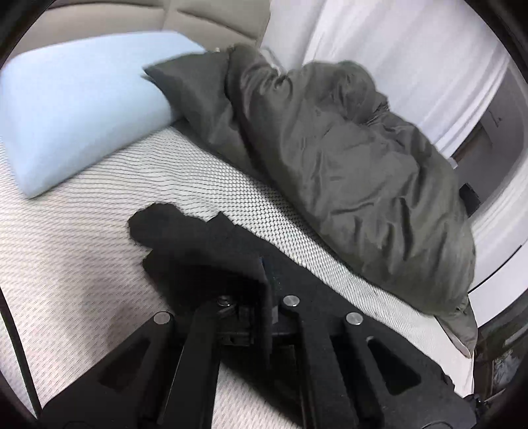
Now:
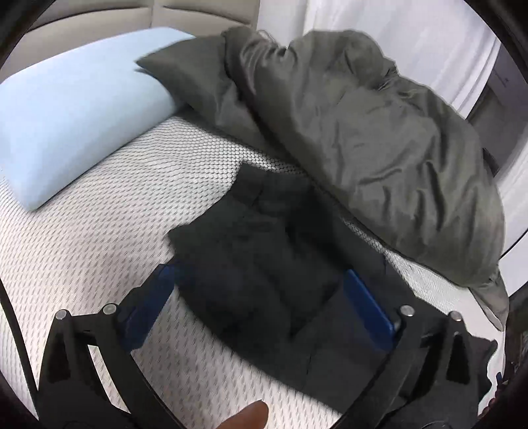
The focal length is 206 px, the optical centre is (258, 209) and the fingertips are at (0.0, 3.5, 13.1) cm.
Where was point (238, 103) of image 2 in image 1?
[232, 124]
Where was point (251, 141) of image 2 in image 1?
[238, 162]
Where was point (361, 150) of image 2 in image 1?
[337, 183]
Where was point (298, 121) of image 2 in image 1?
[283, 152]
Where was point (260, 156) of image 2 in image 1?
[244, 177]
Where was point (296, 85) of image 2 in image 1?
[287, 116]
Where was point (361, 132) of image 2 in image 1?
[341, 166]
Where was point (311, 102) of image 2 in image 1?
[298, 134]
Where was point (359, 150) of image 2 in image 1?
[335, 182]
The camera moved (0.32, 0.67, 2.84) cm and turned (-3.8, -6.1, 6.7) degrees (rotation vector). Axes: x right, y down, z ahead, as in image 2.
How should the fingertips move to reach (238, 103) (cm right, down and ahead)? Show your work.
Match in image 1: (232, 124)
Lens distortion: too large to triangulate
Depth ≈ 29.0 cm
Right of the camera ≈ -3.1 cm
Down from the camera ≈ -16.6 cm
Offset = (right, down, depth) - fingertips = (-3.1, -16.6, 29.0) - (0.0, 3.5, 13.1) = (-3.1, -20.1, 15.9) cm
Between the fingers? no
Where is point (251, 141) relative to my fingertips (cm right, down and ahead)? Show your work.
Match in image 1: (238, 162)
Lens distortion: small
Corrected for the turn = (238, 162) rotated by (3.8, 6.1, -6.7) degrees = (254, 149)
Disparity in y = 149 - 141 = 8 px, too small to triangulate
Depth ≈ 31.1 cm
Right of the camera ≈ -1.1 cm
Down from the camera ≈ -10.7 cm
Offset = (right, down, depth) - fingertips = (-1.1, -10.7, 31.1) - (0.0, 3.5, 13.1) = (-1.1, -14.2, 18.0) cm
Between the fingers? no
